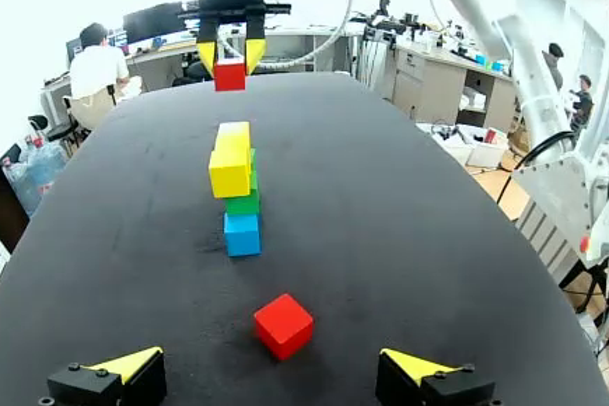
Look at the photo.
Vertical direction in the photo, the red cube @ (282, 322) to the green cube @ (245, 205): up.
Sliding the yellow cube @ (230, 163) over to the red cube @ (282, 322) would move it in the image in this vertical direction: down.
